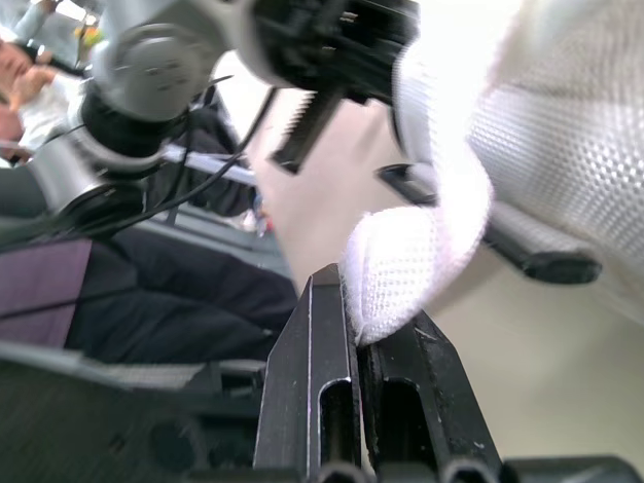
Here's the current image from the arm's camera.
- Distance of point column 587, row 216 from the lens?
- Looks like 6.5 centimeters.
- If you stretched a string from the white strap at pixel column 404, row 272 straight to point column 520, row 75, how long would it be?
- Straight line: 4.0 centimeters.
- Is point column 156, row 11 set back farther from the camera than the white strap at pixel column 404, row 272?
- yes
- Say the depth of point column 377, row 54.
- 13.0 centimeters or so.
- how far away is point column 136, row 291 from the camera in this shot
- Point column 136, row 291 sits about 78.0 centimeters away.
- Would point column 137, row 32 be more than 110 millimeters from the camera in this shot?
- yes
